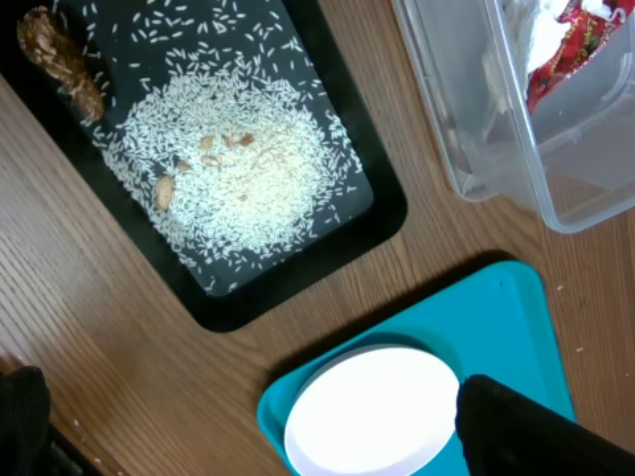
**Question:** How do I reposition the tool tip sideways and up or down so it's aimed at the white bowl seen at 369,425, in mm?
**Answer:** right: 120 mm, down: 305 mm

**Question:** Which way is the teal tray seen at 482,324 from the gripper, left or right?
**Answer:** right

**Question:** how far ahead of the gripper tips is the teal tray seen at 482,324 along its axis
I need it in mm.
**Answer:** 281 mm

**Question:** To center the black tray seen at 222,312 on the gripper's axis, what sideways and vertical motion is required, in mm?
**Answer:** left: 28 mm, down: 144 mm

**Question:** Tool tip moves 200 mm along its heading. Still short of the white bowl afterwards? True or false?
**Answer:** true

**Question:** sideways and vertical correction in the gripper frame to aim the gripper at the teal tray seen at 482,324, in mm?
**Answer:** right: 229 mm, down: 196 mm

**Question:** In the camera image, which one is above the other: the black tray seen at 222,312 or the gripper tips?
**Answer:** the black tray seen at 222,312

